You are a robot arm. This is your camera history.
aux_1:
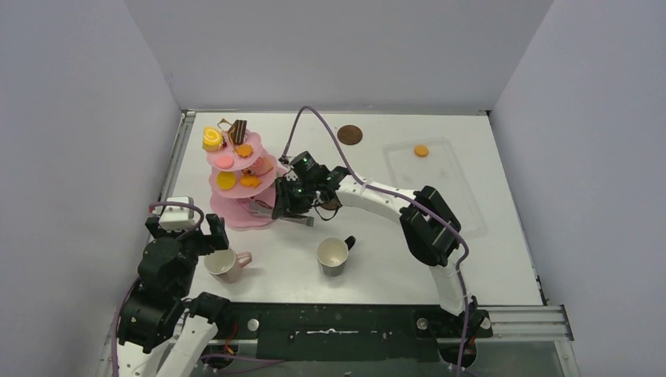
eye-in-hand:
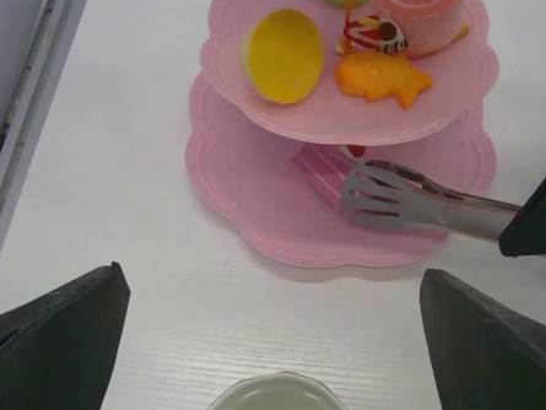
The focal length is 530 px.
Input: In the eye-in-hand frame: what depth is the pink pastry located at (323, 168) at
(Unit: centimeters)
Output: around 43.5 cm
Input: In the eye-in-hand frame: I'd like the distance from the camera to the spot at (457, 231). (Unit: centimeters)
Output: around 34.9 cm
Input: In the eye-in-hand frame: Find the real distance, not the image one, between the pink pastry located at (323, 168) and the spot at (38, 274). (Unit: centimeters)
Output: around 23.8 cm
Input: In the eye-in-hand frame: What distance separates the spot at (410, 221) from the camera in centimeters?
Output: around 37.3 cm
